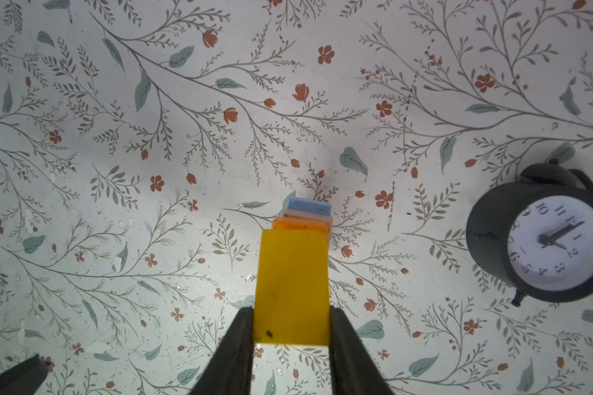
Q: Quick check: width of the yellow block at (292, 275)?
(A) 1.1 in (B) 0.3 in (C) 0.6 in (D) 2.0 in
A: (A) 1.1 in
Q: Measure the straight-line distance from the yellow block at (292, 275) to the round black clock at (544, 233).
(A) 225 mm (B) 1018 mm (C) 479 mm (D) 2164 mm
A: (A) 225 mm
